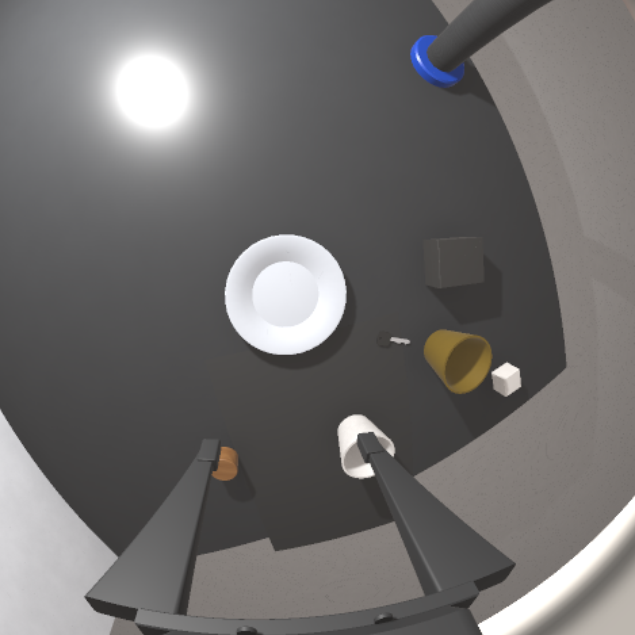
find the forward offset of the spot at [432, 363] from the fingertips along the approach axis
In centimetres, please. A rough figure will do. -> 26 centimetres.
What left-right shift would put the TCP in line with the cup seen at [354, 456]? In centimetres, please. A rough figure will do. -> Right 12 centimetres.
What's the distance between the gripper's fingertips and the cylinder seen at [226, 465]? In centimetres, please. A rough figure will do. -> 34 centimetres.
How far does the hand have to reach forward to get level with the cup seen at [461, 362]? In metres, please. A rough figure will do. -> 0.27 metres.
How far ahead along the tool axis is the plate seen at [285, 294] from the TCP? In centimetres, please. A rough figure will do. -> 29 centimetres.
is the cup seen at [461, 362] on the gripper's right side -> Yep.
